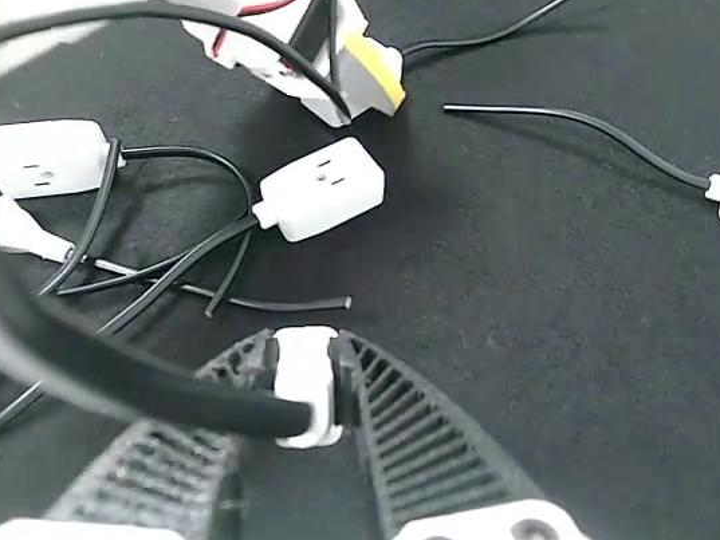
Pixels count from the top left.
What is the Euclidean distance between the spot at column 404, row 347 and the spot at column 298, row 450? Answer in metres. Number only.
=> 0.054
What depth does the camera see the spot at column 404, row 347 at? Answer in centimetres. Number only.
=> 23.2
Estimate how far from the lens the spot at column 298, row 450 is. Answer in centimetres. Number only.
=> 21.4
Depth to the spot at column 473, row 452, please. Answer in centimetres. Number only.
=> 9.2
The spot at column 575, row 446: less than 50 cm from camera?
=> yes
